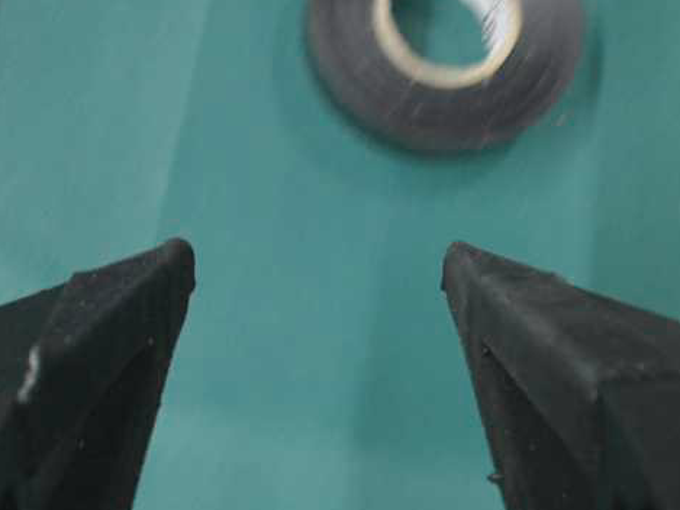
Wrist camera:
Of the point at (152, 336) and the point at (122, 116), which is a longer way from the camera? Answer in a sentence.

The point at (122, 116) is more distant.

Would you say the point at (437, 460) sits under 0.3 meters away from the camera? Yes or no?

yes

does the camera sit more than 0.6 meters from the point at (219, 186)
Yes or no?

no

